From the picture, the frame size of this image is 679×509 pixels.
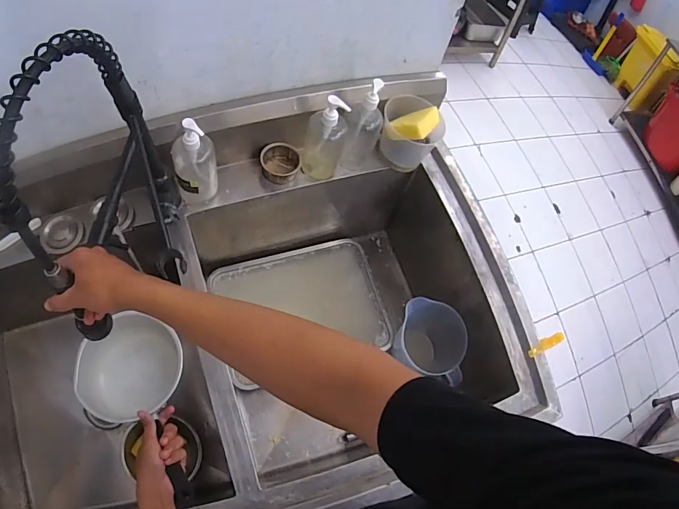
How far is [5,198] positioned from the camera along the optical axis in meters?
0.31

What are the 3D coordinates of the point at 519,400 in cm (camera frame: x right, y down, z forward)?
(34.9, 25.1, 75.3)

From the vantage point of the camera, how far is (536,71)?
262.7 cm

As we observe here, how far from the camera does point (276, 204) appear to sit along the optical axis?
0.92 metres

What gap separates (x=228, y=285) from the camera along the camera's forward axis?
3.262 ft

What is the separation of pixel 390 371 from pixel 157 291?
0.763 ft

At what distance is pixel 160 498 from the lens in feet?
1.69

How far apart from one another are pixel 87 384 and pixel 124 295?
0.35 meters

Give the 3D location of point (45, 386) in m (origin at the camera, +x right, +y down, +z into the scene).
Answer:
(-0.769, 0.354, 0.960)

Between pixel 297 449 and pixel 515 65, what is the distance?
2.67 meters

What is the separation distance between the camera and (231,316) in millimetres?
375

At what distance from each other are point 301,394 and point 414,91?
0.70 meters

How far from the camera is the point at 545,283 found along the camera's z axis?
1.95 metres

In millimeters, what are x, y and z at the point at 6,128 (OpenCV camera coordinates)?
(-264, -115, 284)

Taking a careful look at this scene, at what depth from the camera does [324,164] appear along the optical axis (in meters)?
0.87

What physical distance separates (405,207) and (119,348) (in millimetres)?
709

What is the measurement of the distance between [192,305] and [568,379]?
1.87 metres

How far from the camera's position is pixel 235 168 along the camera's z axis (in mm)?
846

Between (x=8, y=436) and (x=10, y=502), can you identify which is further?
(x=8, y=436)
